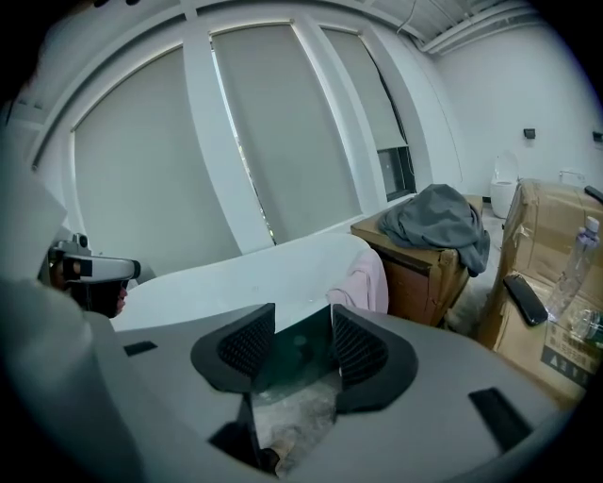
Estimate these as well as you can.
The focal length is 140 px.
**Question:** Is the gap between the camera and the surface at x=300, y=124 smaller than 0.4 m? True or false?
**Answer:** False

**Question:** How much distance separates the camera from the pink cloth seen at x=365, y=280? Give it in meters.
**Answer:** It's roughly 0.37 m from the lens.

**Question:** Is the surface at x=398, y=295 less than 0.27 m away from where the picture was taken? True or false?
**Answer:** False

